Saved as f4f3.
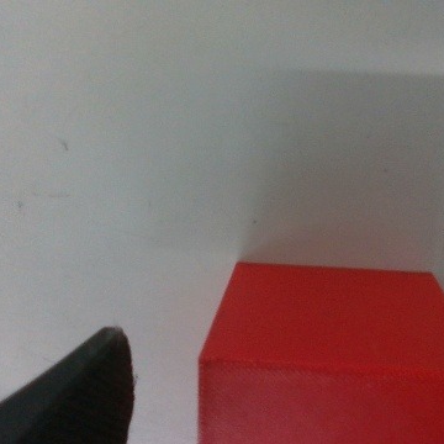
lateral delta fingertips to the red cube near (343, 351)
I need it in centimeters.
right 0.7
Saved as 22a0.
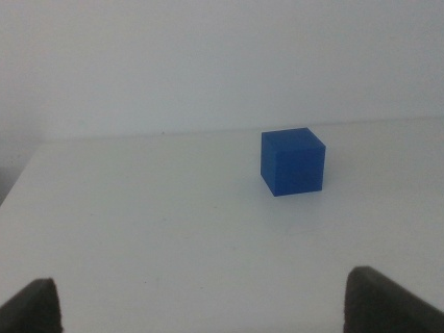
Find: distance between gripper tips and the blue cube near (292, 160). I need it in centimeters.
36.3
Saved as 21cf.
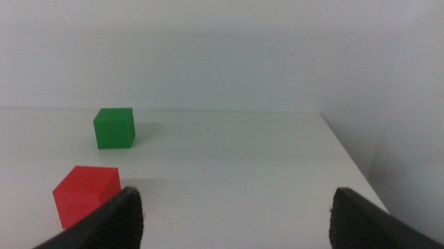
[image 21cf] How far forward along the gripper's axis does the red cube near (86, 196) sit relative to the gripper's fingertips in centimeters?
18.4
